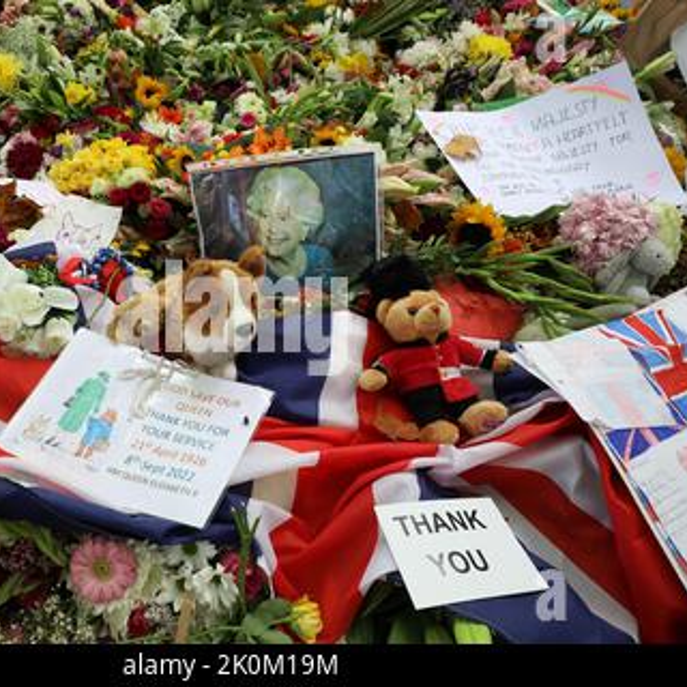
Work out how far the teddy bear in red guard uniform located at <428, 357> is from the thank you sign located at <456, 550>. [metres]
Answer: 0.27m
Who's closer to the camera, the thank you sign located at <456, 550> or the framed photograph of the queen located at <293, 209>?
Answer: the thank you sign
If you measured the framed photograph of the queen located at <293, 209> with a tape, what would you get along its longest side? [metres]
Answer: 0.30m
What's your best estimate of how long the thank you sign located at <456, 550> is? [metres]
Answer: 0.22m
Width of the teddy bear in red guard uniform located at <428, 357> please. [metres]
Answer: 0.20m
